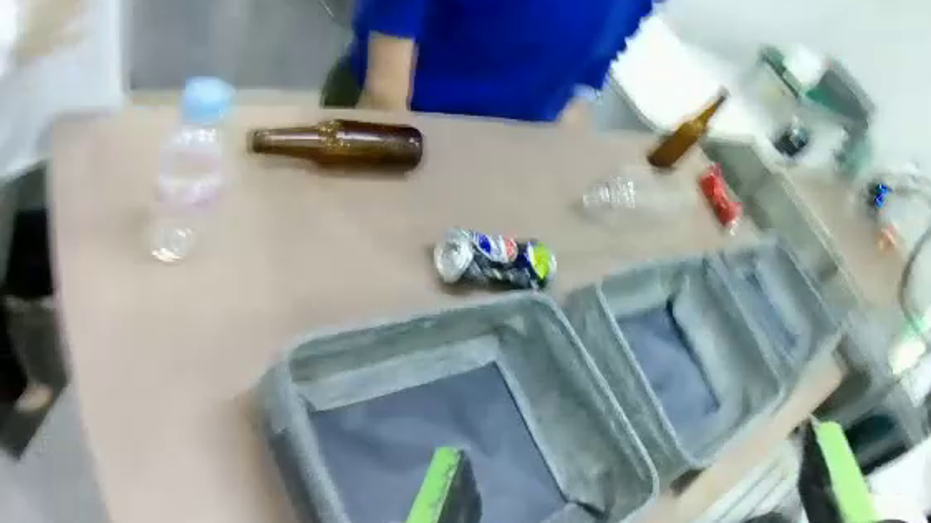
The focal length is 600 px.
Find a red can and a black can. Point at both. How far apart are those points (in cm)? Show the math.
Red can: at (721, 197), depth ~ 111.0 cm
Black can: at (492, 260), depth ~ 62.2 cm
Gap across the image ~ 43.3 cm
Depth gap = 111.0 - 62.2 = 48.8 cm
Straight-line distance = sqrt(gap across the image**2 + depth gap**2) = sqrt(43.3**2 + 48.8**2) = 65.2 cm
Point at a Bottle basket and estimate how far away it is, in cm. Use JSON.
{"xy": [464, 431], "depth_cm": 52.1}
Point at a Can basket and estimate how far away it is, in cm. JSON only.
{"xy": [766, 302], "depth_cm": 103.9}
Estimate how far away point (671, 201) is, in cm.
104.4
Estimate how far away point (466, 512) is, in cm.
12.5
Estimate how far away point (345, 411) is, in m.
0.461
